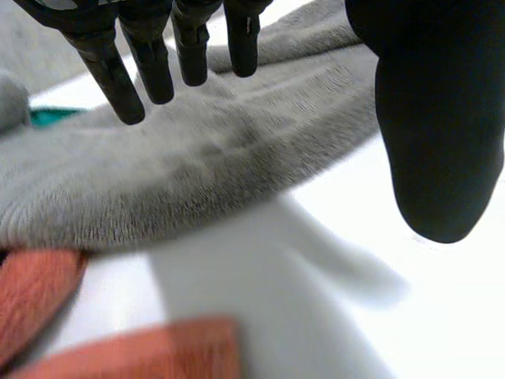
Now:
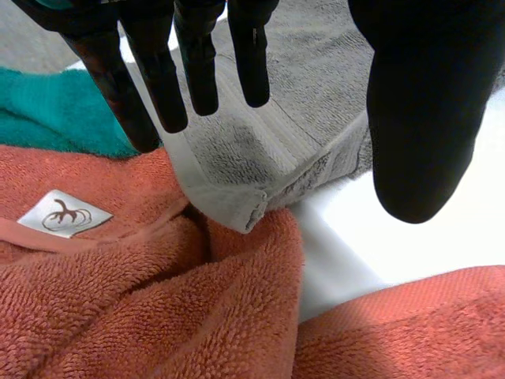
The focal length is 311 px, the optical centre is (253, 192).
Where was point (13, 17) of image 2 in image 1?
out of view
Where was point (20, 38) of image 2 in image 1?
out of view
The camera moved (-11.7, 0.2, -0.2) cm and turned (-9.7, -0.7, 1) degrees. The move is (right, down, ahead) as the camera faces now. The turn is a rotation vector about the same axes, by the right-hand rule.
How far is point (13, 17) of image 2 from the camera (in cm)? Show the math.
Same point in image 1: out of view, so can't triangulate
Depth ≈ 48.9 cm
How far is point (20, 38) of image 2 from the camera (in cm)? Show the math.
Same point in image 1: out of view, so can't triangulate
Depth ≈ 50.8 cm
